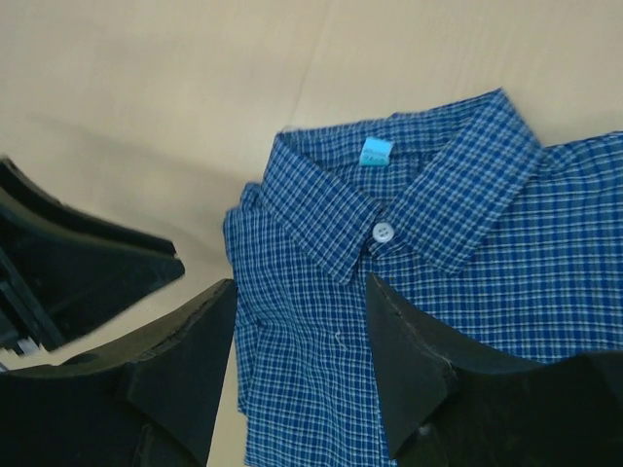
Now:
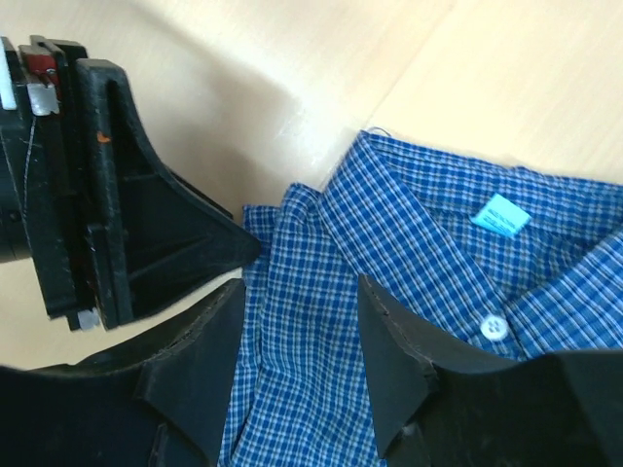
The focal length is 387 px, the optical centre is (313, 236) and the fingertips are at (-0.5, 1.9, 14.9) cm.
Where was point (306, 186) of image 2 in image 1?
[254, 183]
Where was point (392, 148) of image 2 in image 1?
[302, 137]
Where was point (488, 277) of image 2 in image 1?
[374, 199]
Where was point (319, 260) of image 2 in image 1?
[270, 236]
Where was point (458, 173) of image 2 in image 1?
[348, 135]
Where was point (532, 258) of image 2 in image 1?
[410, 174]
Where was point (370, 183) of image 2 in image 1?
[288, 168]
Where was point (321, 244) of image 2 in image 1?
[269, 224]
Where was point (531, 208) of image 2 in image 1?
[405, 139]
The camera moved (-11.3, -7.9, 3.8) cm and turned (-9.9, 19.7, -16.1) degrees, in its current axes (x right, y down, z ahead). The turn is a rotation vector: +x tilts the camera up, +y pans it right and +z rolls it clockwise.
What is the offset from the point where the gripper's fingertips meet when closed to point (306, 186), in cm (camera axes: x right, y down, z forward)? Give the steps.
In image 1: (254, 183)
Lens distortion: small
With the camera's turn undone = (254, 183) rotated by (9.9, -19.7, 16.1) degrees = (131, 64)
Shift in x = 131 - 306 = -175 px
Pixels from centre = 131 - 313 = -182 px
Depth = (focal length · move right - pixels from centre · move ahead) / shift = (387 · (-11.3) - (-182) · 3.8) / (-175) = (-4373.1 - (-691.6)) / (-175) = -3681.5 / (-175) = 21.0 cm
Right of the camera = (x - centre x) · depth / focal length = (306 - 313) · 21.0 / 387 = -0.4 cm
Down from the camera = (y - centre y) · depth / focal length = (186 - 236) · 21.0 / 387 = -2.7 cm
From the fingertips = (right, down, depth) - fingertips = (-0.4, -2.7, 21.0) - (-0.5, 1.9, 14.9) = (0.1, -4.6, 6.1) cm
Between the fingers? no
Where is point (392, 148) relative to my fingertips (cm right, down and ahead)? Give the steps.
In image 1: (302, 137)
Lens distortion: small
With the camera's turn undone = (302, 137) rotated by (9.9, -19.7, 16.1) degrees = (201, 34)
Shift in x = 201 - 392 = -191 px
Pixels from centre = 201 - 313 = -112 px
Depth = (focal length · move right - pixels from centre · move ahead) / shift = (387 · (-11.3) - (-112) · 3.8) / (-191) = (-4373.1 - (-425.6)) / (-191) = -3947.5 / (-191) = 20.7 cm
Right of the camera = (x - centre x) · depth / focal length = (392 - 313) · 20.7 / 387 = 4.2 cm
Down from the camera = (y - centre y) · depth / focal length = (148 - 236) · 20.7 / 387 = -4.7 cm
From the fingertips = (right, down, depth) - fingertips = (4.2, -4.7, 20.7) - (-0.5, 1.9, 14.9) = (4.7, -6.6, 5.8) cm
Between the fingers? no
